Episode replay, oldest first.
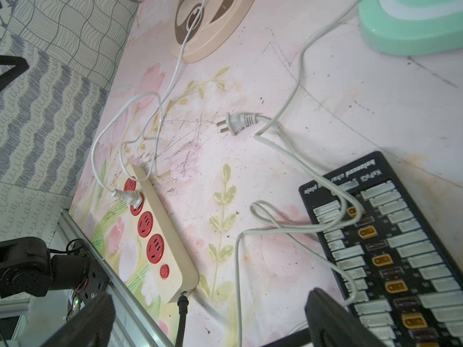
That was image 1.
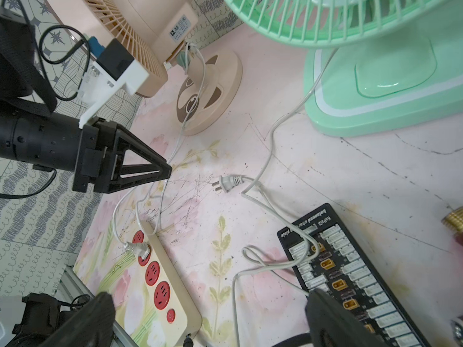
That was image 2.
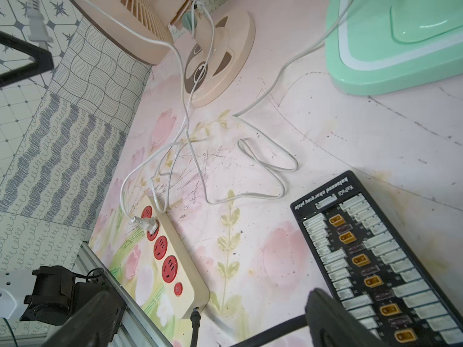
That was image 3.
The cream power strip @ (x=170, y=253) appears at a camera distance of 333 mm.
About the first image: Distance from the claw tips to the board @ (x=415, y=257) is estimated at 143 mm.
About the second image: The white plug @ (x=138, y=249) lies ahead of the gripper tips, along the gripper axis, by 221 mm.
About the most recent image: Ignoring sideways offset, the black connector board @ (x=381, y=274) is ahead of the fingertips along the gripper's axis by 56 mm.
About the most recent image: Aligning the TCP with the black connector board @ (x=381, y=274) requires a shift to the right.
